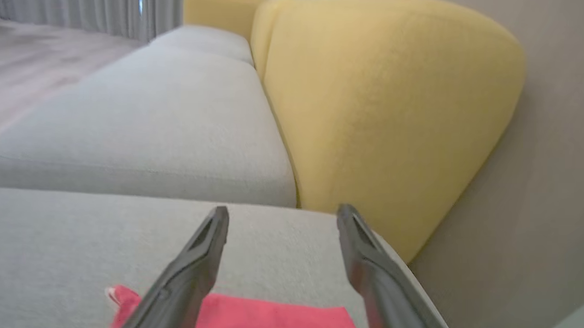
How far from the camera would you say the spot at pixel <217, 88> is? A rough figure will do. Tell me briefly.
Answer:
Roughly 825 mm from the viewpoint.
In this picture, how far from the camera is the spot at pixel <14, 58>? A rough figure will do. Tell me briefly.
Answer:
Close to 1708 mm.
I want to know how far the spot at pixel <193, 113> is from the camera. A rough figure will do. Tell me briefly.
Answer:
Estimated at 613 mm.
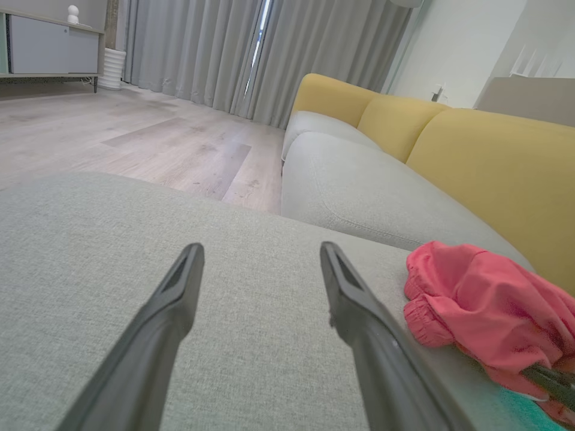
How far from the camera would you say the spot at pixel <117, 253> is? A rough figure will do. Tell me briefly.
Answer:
Roughly 242 mm from the viewpoint.
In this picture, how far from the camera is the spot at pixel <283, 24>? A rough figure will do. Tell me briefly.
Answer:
Close to 3184 mm.
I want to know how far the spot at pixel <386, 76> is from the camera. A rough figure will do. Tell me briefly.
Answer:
Estimated at 3420 mm.
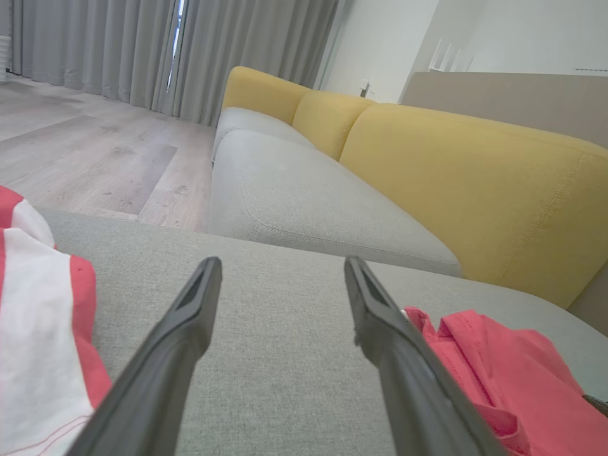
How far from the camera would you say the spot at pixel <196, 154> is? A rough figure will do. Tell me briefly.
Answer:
Roughly 2123 mm from the viewpoint.
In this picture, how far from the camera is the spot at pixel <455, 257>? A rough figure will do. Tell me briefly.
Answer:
Close to 780 mm.
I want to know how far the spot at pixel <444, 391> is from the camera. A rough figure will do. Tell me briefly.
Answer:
Estimated at 62 mm.
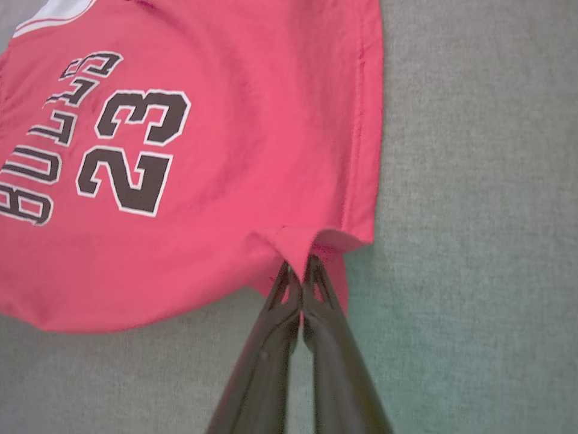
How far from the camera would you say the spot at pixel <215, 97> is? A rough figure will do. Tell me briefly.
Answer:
Roughly 205 mm from the viewpoint.
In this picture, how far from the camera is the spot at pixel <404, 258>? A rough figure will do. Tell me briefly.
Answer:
Close to 151 mm.
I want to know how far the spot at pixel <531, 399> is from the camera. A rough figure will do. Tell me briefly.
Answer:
Estimated at 123 mm.
